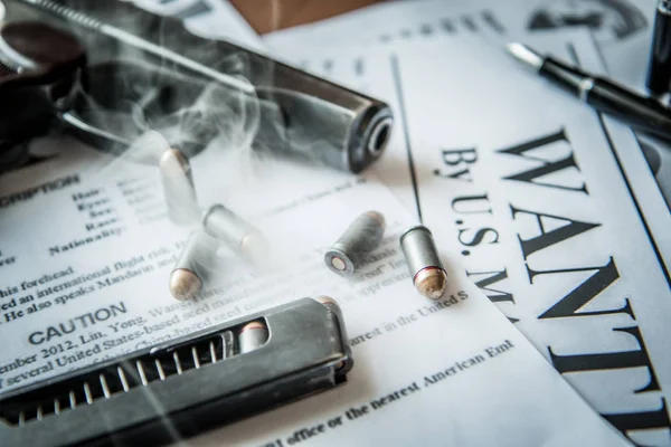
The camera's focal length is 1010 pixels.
Question: Straight-line distance, the bullet located at (179, 188) to the silver cartridge located at (424, 262)?
a) 39 centimeters b) 18 centimeters c) 84 centimeters d) 8 centimeters
Answer: d

Question: Compared with the silver cartridge located at (424, 262), is the spot at (71, 160) closer to the camera?
a) Yes b) No
Answer: b

Question: Seen from the camera, which is farther off, the spot at (511, 346) or the spot at (400, 134)?
a) the spot at (400, 134) b) the spot at (511, 346)
Answer: a

Question: Check whether the distance from the camera to the bullet located at (179, 188) exceeds 80 centimeters.
a) No b) Yes
Answer: a

Question: what is distance between the spot at (303, 180) and the spot at (400, 134)
a) 4 centimeters b) 7 centimeters
Answer: a

Question: What's the distance to the spot at (303, 180) from the camera position?
a) 60 centimeters b) 20 centimeters c) 35 centimeters
Answer: c

